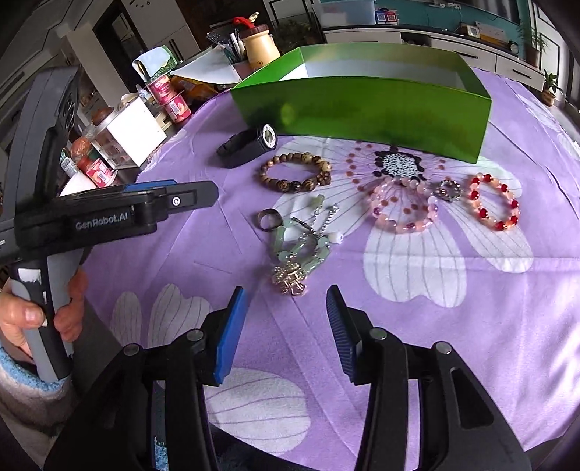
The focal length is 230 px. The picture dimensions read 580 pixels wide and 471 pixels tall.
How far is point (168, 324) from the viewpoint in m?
0.159

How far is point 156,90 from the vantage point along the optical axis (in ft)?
1.179

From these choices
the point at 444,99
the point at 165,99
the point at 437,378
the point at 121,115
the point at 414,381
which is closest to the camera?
the point at 437,378

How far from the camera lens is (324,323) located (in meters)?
0.132

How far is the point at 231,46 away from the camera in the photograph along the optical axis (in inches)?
15.81

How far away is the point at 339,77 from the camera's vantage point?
16.1 centimetres

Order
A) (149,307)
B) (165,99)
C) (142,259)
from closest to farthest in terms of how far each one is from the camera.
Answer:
(149,307) → (142,259) → (165,99)

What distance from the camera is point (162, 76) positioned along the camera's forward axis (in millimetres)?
348

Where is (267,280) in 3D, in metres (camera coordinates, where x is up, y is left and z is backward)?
(-0.032, 0.016, -0.160)

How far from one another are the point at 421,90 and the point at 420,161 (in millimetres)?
68

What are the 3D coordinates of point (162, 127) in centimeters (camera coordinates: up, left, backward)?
(26.9, 31.6, -45.3)

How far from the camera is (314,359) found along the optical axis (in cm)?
12.0

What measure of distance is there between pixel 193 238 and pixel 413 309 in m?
0.194

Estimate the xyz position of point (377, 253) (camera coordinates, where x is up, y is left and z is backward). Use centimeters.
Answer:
(-1.3, -6.0, -14.8)

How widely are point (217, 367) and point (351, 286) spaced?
0.327 feet

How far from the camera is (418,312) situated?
118mm

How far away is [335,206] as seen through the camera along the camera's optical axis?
177 mm

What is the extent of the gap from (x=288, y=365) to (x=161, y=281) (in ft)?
0.470

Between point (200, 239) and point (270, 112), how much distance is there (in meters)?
0.161

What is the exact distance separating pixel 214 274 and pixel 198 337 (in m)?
0.107

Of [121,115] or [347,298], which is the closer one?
[347,298]

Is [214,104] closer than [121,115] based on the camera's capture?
No

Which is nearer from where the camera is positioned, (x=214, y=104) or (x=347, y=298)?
(x=347, y=298)
